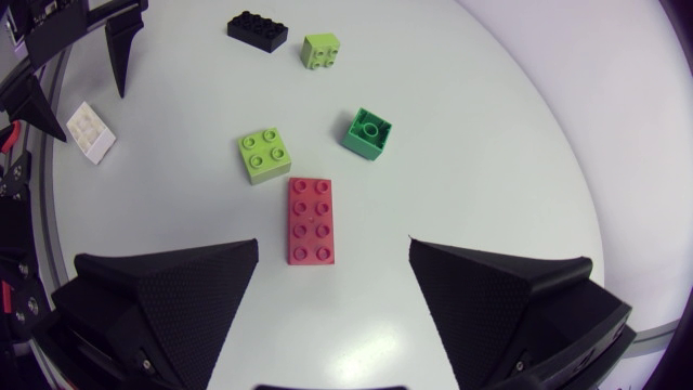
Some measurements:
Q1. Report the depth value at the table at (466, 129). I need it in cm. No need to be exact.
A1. ~27 cm.

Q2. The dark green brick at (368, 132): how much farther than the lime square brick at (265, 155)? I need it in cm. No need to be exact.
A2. ~4 cm.

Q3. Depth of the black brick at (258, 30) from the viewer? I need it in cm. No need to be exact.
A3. ~21 cm.

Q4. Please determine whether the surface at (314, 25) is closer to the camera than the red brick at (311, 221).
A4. No.

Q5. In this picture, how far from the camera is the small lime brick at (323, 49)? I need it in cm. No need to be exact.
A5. ~21 cm.

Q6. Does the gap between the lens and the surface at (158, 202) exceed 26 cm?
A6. No.

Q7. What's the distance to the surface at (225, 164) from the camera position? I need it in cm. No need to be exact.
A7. ~18 cm.

